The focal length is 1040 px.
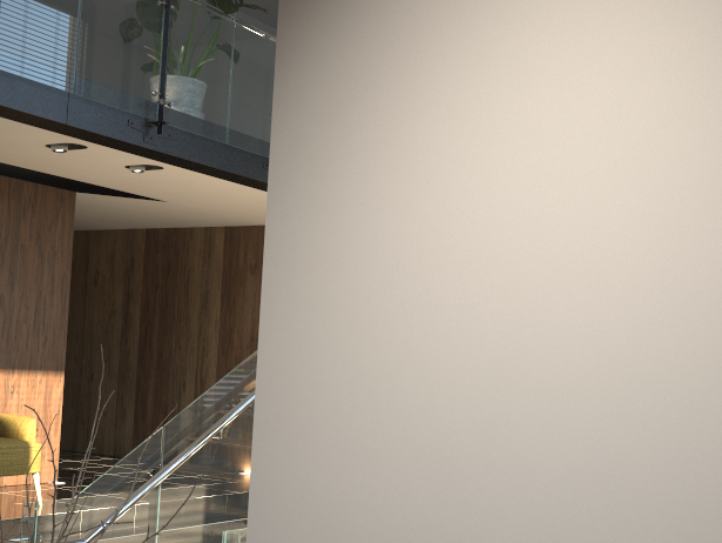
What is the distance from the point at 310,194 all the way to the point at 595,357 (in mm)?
541

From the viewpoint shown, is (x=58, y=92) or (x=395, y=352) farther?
(x=58, y=92)

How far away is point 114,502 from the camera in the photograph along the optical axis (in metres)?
5.01

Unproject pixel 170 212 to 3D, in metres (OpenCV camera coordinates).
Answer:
(-1.95, -0.60, 10.87)

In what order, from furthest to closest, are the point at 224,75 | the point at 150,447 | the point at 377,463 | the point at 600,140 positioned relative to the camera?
the point at 224,75
the point at 150,447
the point at 377,463
the point at 600,140

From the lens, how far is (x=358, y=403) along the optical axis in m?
1.57

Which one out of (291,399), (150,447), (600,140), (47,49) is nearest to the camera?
(600,140)

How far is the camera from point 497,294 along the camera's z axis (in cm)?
146

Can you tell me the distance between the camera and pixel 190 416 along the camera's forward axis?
17.9 feet

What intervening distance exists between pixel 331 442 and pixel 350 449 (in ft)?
0.12

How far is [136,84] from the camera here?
7.36m

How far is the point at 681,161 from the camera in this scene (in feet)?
4.39

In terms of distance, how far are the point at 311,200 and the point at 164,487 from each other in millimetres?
3938

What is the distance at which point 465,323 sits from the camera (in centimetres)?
148

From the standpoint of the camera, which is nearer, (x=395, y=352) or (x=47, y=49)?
(x=395, y=352)

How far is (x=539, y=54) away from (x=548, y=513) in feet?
2.08

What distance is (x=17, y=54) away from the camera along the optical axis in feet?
21.4

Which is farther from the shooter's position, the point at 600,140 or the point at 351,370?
the point at 351,370

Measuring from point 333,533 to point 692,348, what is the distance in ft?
2.01

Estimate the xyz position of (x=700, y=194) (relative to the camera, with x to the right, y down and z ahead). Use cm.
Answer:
(43, -10, 132)

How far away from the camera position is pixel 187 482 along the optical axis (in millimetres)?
5429

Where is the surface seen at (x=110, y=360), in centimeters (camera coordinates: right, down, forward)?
(-297, 106, 1250)

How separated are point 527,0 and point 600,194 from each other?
31 centimetres
